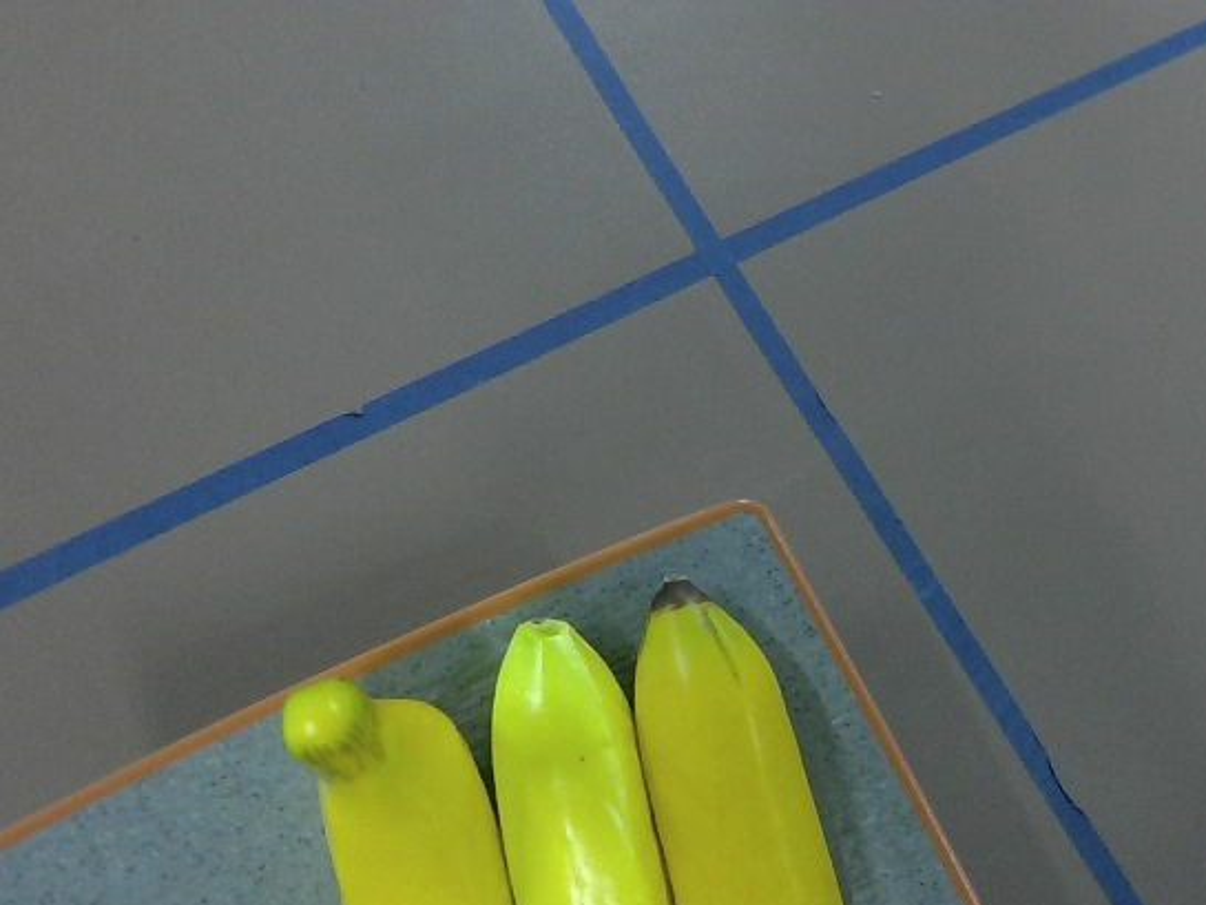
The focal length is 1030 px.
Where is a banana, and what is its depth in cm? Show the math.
Pixel: (410, 828)
Edge pixels: (340, 890), (500, 852)
Apparent size = √((500 - 340)² + (890 - 852)²) = 164 px
Actual size ≈ 3.3 cm
Distance from the camera = focal length × actual size / apparent size = 1030 × 3.3 / 164 = 20.7 cm
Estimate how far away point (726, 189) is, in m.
0.37
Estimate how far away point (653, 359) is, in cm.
34.9
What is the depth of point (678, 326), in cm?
35.4
